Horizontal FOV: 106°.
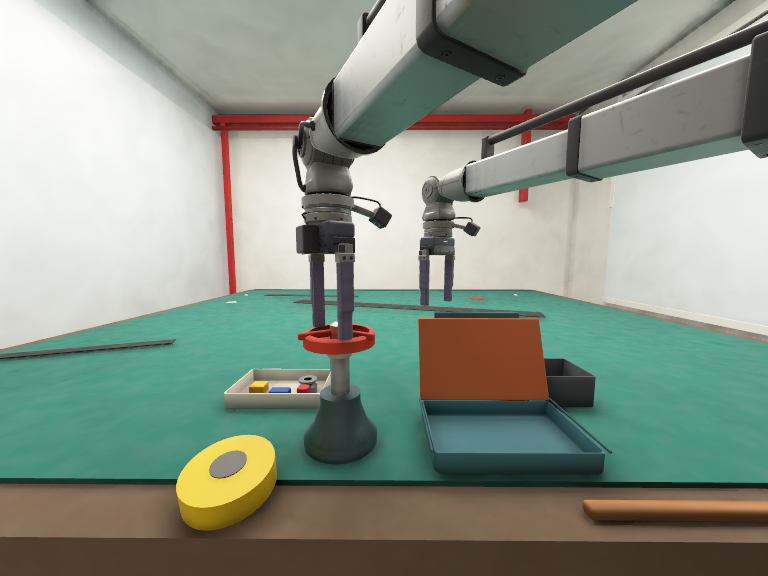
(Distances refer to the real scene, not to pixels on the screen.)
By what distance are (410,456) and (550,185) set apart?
3296 mm

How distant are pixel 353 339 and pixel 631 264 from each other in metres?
2.696

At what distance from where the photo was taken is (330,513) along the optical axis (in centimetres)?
32.8

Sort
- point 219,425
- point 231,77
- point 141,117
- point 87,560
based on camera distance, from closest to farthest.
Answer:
point 87,560, point 219,425, point 141,117, point 231,77

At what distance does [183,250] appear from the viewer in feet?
7.841

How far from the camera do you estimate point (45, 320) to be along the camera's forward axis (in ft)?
4.667

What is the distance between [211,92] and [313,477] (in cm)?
321.8

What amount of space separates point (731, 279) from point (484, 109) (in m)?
2.269

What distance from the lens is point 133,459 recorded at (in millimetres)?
404

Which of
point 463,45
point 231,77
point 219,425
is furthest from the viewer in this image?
point 231,77

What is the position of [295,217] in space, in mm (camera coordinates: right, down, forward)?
(-911, -726, 3017)

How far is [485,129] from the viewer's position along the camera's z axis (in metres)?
2.800

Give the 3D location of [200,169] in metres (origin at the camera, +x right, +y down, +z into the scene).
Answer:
(-1.633, -1.054, 2.607)

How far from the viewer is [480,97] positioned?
2.608m

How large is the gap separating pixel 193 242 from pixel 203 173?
2.163 feet

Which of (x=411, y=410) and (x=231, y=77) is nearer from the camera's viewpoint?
(x=411, y=410)

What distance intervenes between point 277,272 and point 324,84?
1768 mm

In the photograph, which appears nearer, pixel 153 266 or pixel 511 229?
pixel 153 266

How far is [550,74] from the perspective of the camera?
227.9cm

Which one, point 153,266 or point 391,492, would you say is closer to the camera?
point 391,492

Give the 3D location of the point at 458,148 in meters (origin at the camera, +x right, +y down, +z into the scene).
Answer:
(0.746, -1.397, 2.934)

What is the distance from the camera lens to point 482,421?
49.2 cm

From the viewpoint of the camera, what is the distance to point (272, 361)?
2.570ft
